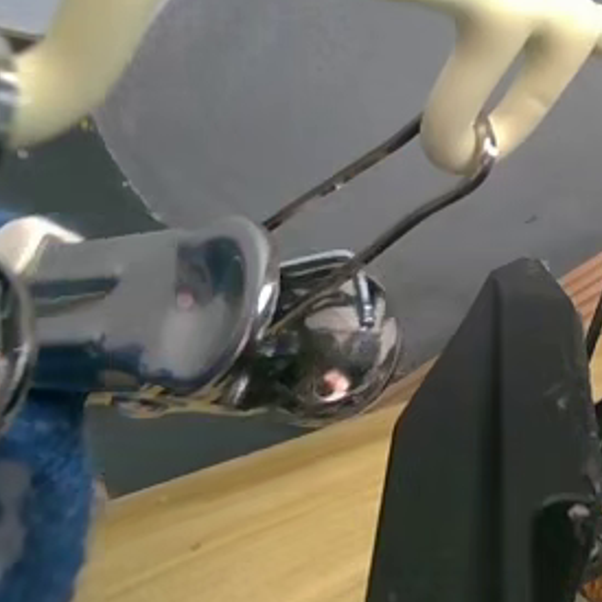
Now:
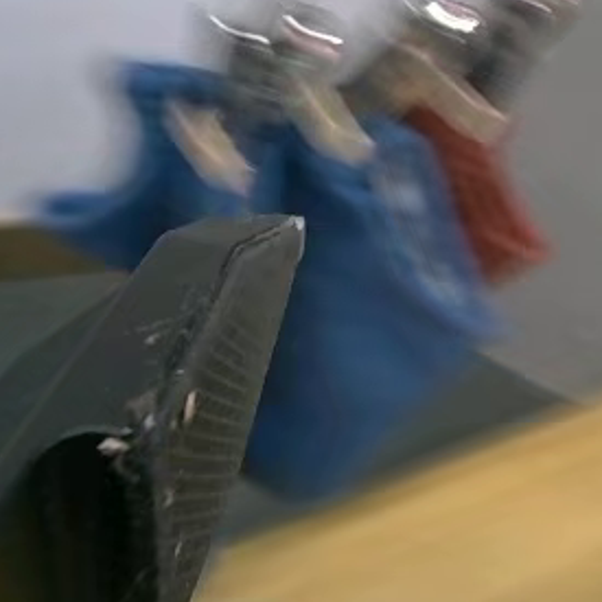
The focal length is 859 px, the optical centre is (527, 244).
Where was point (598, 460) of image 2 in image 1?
[312, 568]
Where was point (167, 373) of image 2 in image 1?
on the gripper
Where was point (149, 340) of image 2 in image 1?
on the gripper
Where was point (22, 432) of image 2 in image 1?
on the gripper
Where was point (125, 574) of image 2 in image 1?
on the gripper
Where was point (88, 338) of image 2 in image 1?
on the gripper
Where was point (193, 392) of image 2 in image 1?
on the gripper
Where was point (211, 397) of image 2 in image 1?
on the gripper
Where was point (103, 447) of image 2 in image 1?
on the gripper
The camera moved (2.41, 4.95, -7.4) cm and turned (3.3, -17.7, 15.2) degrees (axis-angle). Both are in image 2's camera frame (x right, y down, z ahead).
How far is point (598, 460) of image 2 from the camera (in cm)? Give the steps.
Match in image 1: (312, 568)
Lens distortion: small
Without the rotation = (312, 568) rotated by (-3.3, 17.7, -15.2) degrees = (676, 632)
Disparity in y = 632 - 460 = 172 px
Pixels from centre = 632 - 244 = 388 px
Depth = (focal length × move down - pixels from centre × move ahead) / disparity = (859 × 4.95 - 388 × (-7.4)) / 172 = (4252.05 - (-2871.2)) / 172 = 7123.25 / 172 = 41.4 cm
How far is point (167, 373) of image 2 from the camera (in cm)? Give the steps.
Match in image 1: it moves with the camera, so can't triangulate
Estimated depth ≈ 6.5 cm
